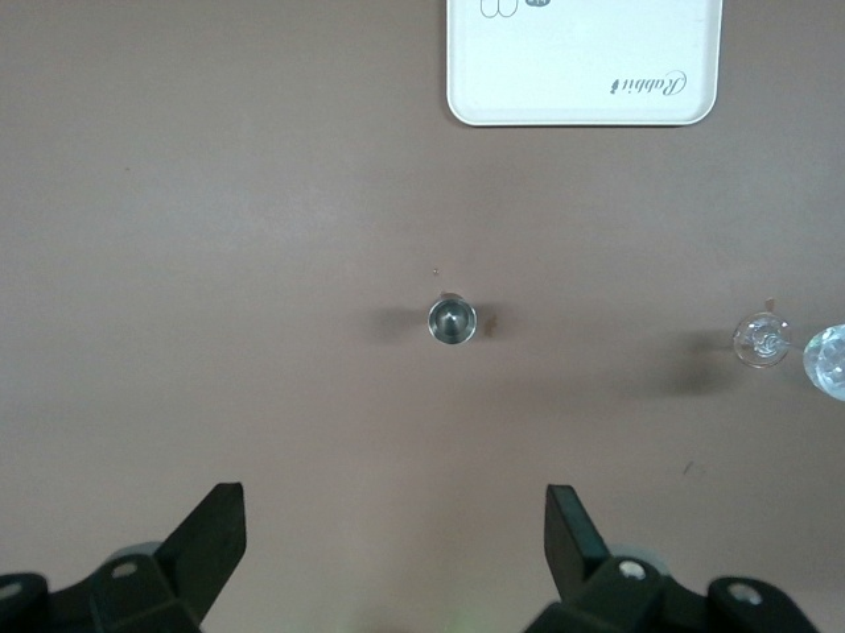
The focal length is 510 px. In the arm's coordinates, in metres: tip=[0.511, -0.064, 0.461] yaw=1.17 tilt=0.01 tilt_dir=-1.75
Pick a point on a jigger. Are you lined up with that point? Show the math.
Jigger: pixel (452, 321)
Spot straight below the gripper: (423, 338)
Error right in the image: about 0.032 m
Error up in the image: about 0.030 m
Image right, in the arm's axes = (cos(yaw), sin(yaw)) = (cos(1.17), sin(1.17)) = (0.390, 0.921)
Image up, in the arm's axes = (-sin(yaw), cos(yaw)) = (-0.921, 0.390)
Move = error right * image right + error up * image up = 0.032 * (0.390, 0.921) + 0.030 * (-0.921, 0.390) = (-0.015, 0.041) m
Goal = tip + move = (0.511, -0.064) + (-0.015, 0.041) = (0.496, -0.023) m
Distance to move = sqrt((-0.015)^2 + 0.041^2) = 0.044 m
Lined up (within 0.02 m)? 0.044 >= 0.02, so no
